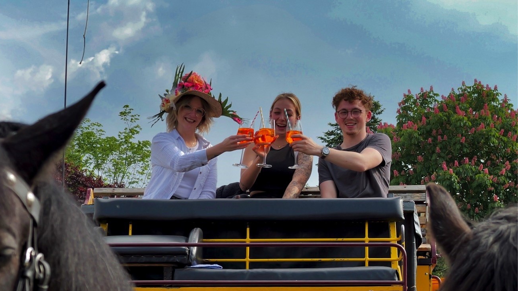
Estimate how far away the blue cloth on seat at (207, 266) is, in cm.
353.9
